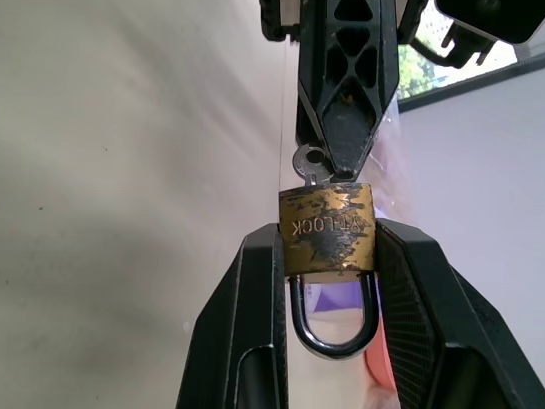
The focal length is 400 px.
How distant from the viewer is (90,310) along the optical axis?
0.169 meters

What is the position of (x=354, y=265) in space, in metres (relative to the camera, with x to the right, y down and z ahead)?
(0.019, 0.014, 0.090)

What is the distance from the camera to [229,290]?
7.2 centimetres

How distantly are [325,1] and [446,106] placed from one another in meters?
0.922

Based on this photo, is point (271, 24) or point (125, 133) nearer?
point (271, 24)

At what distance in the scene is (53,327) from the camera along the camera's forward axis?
0.153 m

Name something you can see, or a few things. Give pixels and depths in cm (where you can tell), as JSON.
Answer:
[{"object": "key", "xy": [310, 165], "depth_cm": 11.3}, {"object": "brass padlock", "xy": [326, 231], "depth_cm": 9.3}, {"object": "silvery shackle", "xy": [332, 322]}]

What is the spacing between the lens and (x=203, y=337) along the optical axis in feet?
0.211

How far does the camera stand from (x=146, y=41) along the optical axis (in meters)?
0.250

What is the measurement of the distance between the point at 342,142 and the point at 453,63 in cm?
9.4

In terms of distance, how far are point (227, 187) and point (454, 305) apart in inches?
9.51

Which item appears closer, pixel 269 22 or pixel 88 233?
pixel 269 22

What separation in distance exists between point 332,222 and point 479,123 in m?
0.926

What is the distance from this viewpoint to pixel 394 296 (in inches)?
3.05

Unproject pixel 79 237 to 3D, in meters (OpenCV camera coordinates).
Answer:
(-0.085, 0.015, 0.173)

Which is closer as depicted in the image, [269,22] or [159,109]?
[269,22]

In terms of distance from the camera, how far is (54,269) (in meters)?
0.160

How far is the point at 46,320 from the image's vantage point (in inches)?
5.96
